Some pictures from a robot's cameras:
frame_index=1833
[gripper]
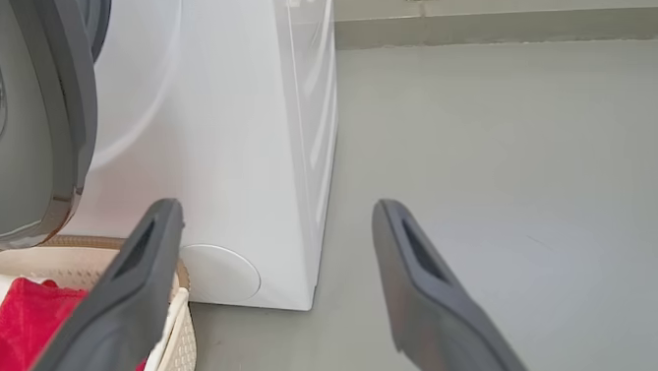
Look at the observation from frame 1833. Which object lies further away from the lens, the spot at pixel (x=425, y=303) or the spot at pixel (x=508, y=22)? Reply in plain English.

The spot at pixel (x=508, y=22), I'd say.

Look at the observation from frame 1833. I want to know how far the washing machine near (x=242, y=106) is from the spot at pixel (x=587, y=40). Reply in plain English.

They're about 103.5 cm apart.

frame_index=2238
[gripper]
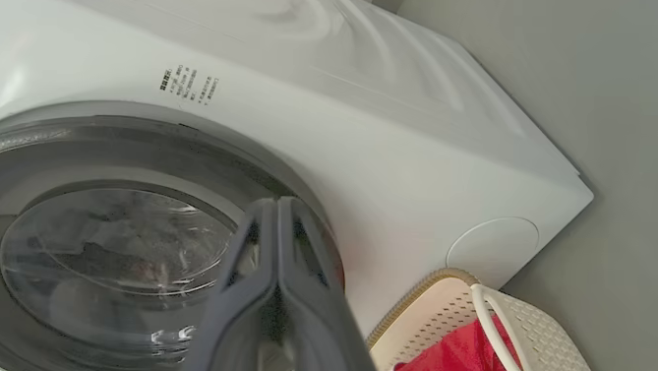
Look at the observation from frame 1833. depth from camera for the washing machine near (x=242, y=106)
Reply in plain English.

Close to 40.3 cm.

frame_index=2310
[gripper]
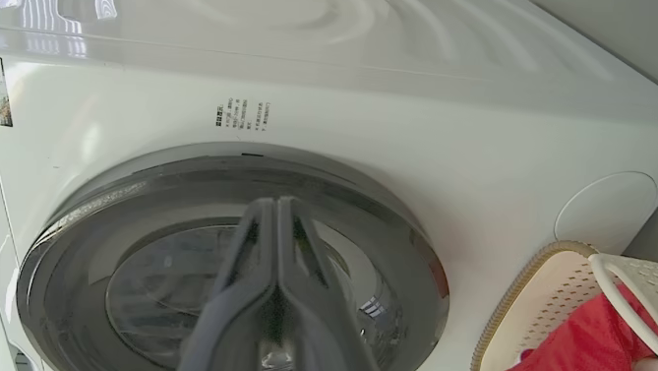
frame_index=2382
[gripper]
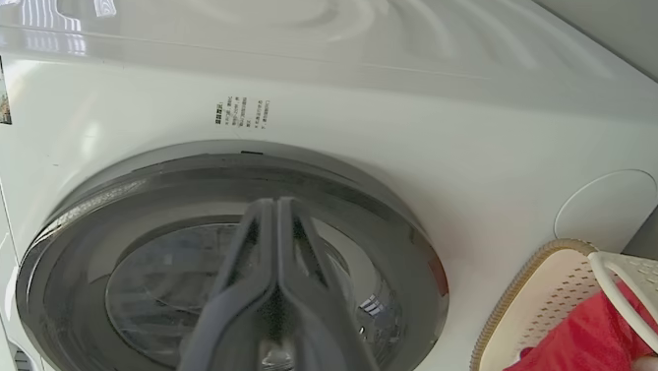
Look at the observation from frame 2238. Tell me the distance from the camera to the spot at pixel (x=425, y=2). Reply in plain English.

Looks like 112.1 cm.

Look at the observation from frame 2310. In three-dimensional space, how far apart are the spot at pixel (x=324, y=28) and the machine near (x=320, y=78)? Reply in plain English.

~13.2 cm

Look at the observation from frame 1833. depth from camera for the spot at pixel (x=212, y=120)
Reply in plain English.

Around 41.3 cm.

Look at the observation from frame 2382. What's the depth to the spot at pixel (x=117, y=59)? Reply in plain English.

Looks like 38.2 cm.

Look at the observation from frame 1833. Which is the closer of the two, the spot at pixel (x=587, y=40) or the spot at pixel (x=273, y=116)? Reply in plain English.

It looks like the spot at pixel (x=273, y=116) is nearer.

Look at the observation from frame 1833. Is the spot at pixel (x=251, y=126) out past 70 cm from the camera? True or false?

False

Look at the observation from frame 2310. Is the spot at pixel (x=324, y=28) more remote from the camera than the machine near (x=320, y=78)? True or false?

True

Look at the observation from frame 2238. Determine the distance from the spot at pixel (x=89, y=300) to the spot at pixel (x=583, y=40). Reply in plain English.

Somewhere around 74.1 cm.

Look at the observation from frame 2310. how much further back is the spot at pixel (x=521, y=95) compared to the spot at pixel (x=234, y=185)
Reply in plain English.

6.5 cm more distance.

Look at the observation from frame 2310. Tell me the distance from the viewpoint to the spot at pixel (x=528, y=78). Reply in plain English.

That's 52.5 cm.

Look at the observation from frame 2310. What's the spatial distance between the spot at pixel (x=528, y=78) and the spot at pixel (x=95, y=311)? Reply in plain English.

Close to 54.0 cm.

